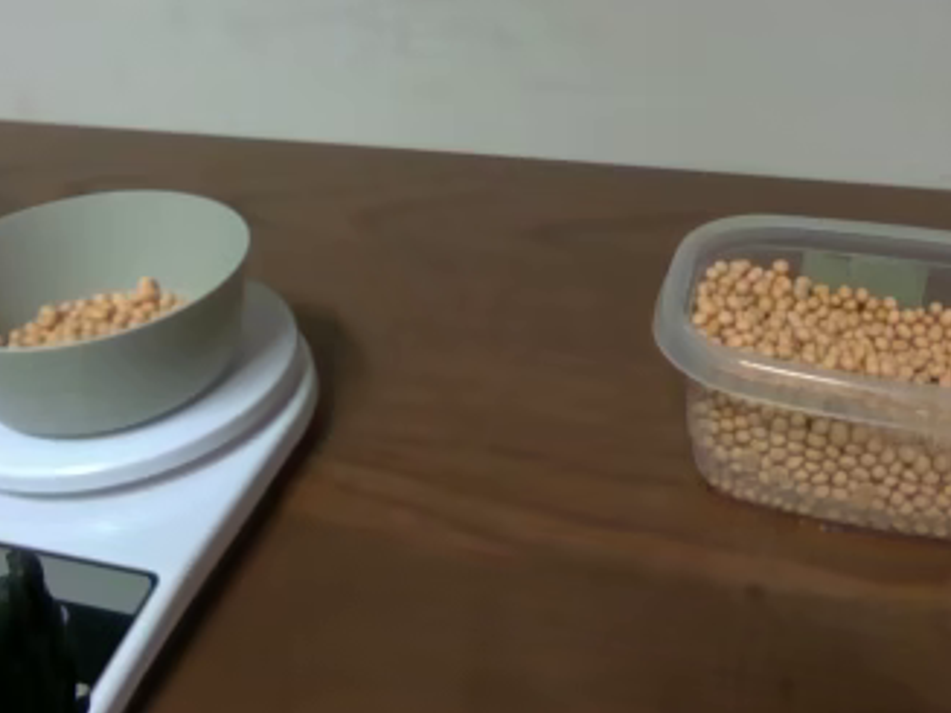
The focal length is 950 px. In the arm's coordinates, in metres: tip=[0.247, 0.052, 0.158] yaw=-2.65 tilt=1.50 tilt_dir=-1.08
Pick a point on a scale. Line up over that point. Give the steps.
Scale: at (129, 502)
Spot straight below the gripper: below the picture
Error right in the picture ≈ -0.136 m
Error up in the picture ≈ 0.185 m
Picture right, in the arm's axes = (cos(yaw), sin(yaw)) = (cos(-2.65), sin(-2.65)) = (-0.882, -0.472)
Picture up, in the arm's axes = (-sin(yaw), cos(yaw)) = (0.472, -0.882)
Move = error right × picture right + error up × picture up = -0.136 × (-0.882, -0.472) + 0.185 × (0.472, -0.882) = (0.207, -0.099) m
Target = tip + move = (0.247, 0.052) + (0.207, -0.099) = (0.454, -0.047) m
Length of the move = √(0.207² + (-0.099)²) = 0.229 m
Lined up to begin with (within 0.02 m)? 0.229 ≥ 0.02, so no
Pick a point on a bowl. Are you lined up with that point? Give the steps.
Bowl: at (65, 251)
Spot straight below the gripper: below the picture
Error right in the picture ≈ -0.189 m
Error up in the picture ≈ 0.287 m
Picture right, in the arm's axes = (cos(yaw), sin(yaw)) = (cos(-2.65), sin(-2.65)) = (-0.882, -0.472)
Picture up, in the arm's axes = (-sin(yaw), cos(yaw)) = (0.472, -0.882)
Move = error right × picture right + error up × picture up = -0.189 × (-0.882, -0.472) + 0.287 × (0.472, -0.882) = (0.302, -0.164) m
Target = tip + move = (0.247, 0.052) + (0.302, -0.164) = (0.549, -0.112) m
Length of the move = √(0.302² + (-0.164)²) = 0.344 m
Lined up (within 0.02 m)? 0.344 ≥ 0.02, so no
